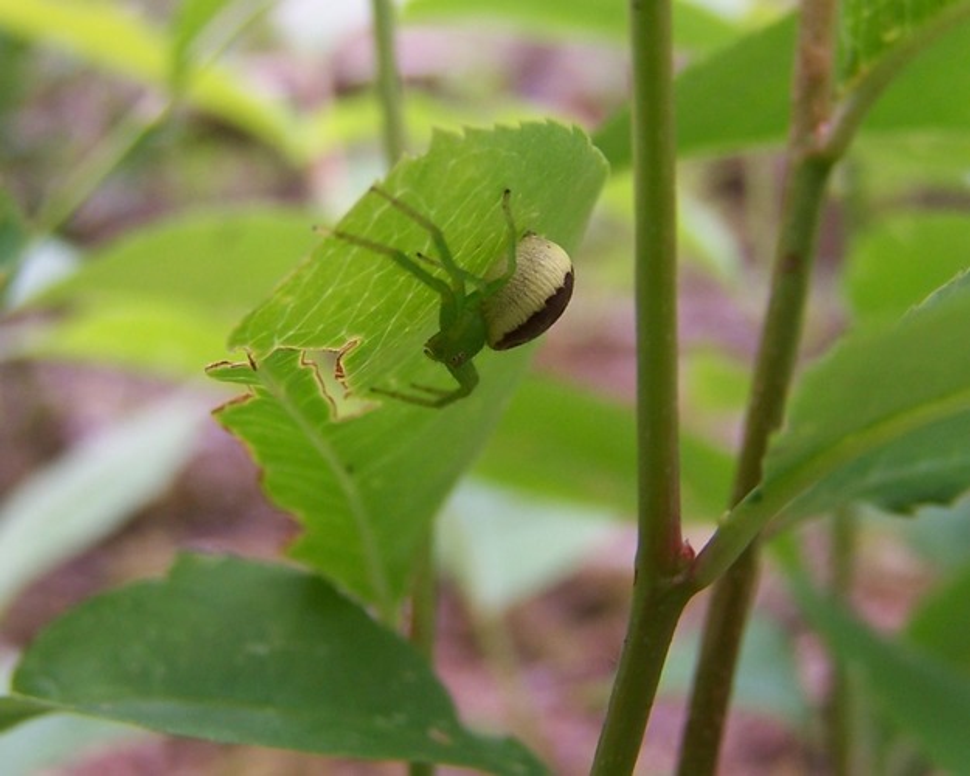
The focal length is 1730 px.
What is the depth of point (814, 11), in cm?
8.2
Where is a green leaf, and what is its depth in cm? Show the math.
Position in the image: (384, 339)
Endpoints: (295, 553), (509, 129)
Apparent span = √((509 − 295)² + (553 − 129)²) = 475 px
Actual span ≈ 2.1 cm
Distance from the camera = focal length × actual span ÷ apparent span = 1730 × 2.1 ÷ 475 = 7.6 cm
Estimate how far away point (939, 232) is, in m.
0.108
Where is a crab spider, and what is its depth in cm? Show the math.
Position in the image: (478, 298)
Endpoints: (373, 388), (568, 258)
Apparent span = √((568 − 373)² + (388 − 258)²) = 234 px
Actual span ≈ 1.1 cm
Distance from the camera = focal length × actual span ÷ apparent span = 1730 × 1.1 ÷ 234 = 8.1 cm
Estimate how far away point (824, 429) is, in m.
0.068
